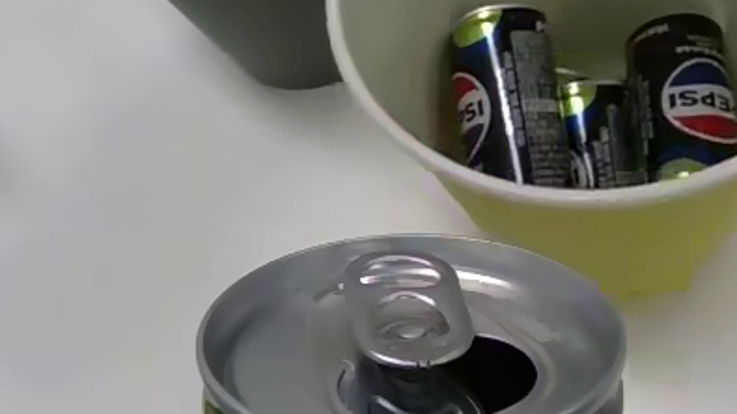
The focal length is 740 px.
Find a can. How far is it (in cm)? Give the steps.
Pixel: (502, 75)
Opposite edges: (456, 106), (555, 91)
Apparent size = sqrt((555 - 456)**2 + (106 - 91)**2) = 100 px
Real size ~ 5.2 cm
Distance = focal length * real size / apparent size = 740 * 5.2 / 100 = 38.5 cm
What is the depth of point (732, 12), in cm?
37.4
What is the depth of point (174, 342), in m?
0.506
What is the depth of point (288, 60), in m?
0.519
